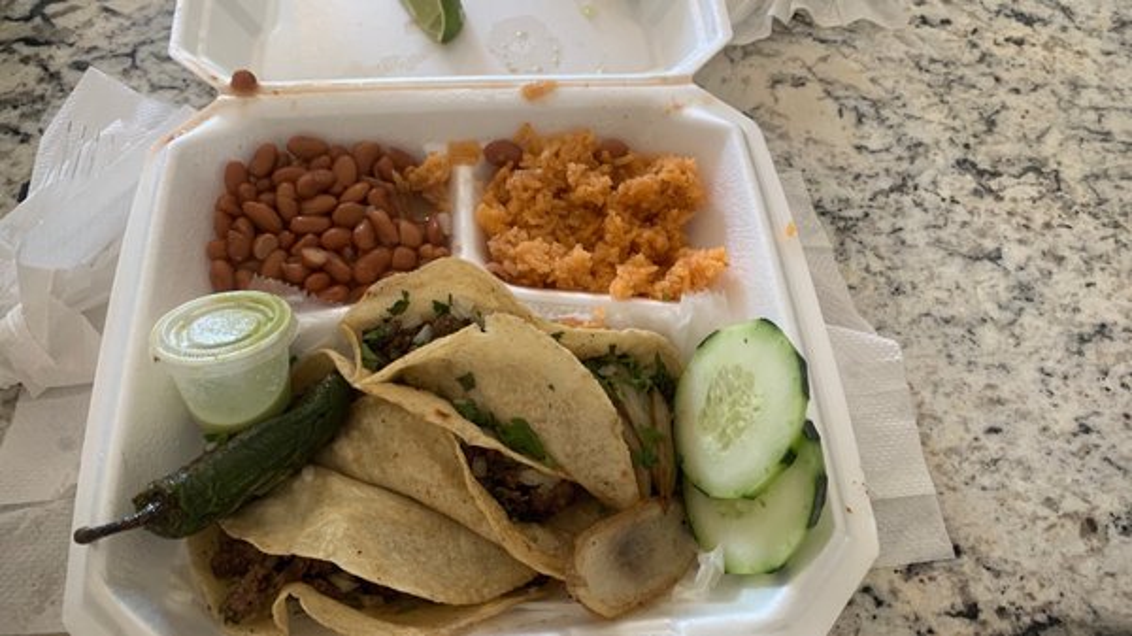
Q1. Estimate depth: the grilled jalapeño pepper at (236, 468).
A1. 476 millimetres

Q2. In terms of depth, which comes first from the camera: the white paper napkin at (874, 406) or the cucumber slice at (740, 408)?
A2. The cucumber slice

Q3. I'd like the distance from the camera to the folded corn tortilla at (446, 474).
A3. 485 millimetres

Q4. How far into the scene is the spot at (270, 514), counting from the camera?
A4. 483 millimetres

Q5. In three-dimensional space, how far apart are the white paper napkin at (874, 406) and the small plastic salsa cup at (229, 357)?
A5. 228 millimetres

Q6. Looking at this photo, what's the depth of the spot at (606, 357)?
A6. 519 millimetres

Q7. What depth would a depth sensor at the camera report for the small plastic salsa cup at (229, 357)?
A7. 476 millimetres

